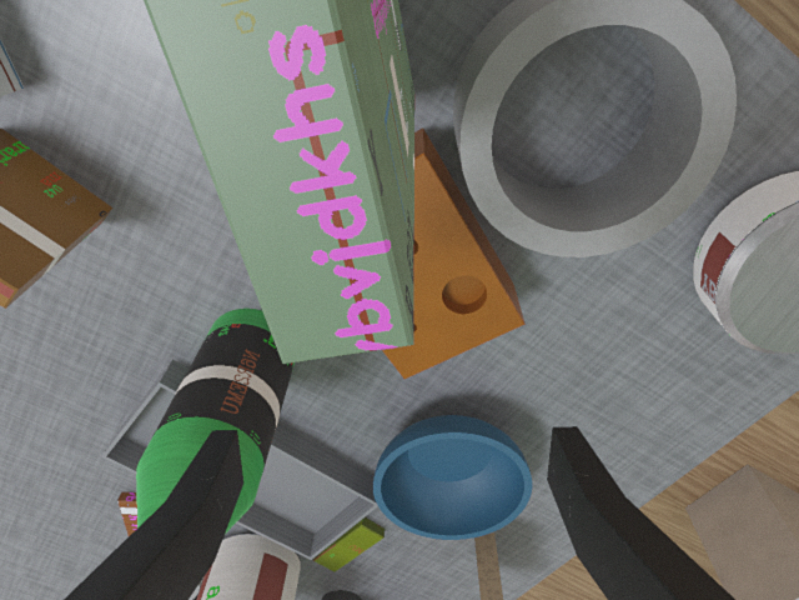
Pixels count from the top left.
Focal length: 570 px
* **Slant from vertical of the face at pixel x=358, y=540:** 90 deg
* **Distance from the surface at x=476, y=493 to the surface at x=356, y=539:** 98 mm
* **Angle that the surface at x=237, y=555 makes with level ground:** 90 deg
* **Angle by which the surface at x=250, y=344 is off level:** 90 deg
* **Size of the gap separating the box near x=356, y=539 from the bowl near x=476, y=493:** 49 mm
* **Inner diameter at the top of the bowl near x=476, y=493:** 84 mm
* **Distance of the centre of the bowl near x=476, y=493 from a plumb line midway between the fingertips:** 171 mm
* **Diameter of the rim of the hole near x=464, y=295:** 21 mm
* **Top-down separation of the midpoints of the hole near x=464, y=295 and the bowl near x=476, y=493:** 134 mm
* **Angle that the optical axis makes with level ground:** 58 deg
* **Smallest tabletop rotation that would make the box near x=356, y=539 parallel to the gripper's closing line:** 48 deg
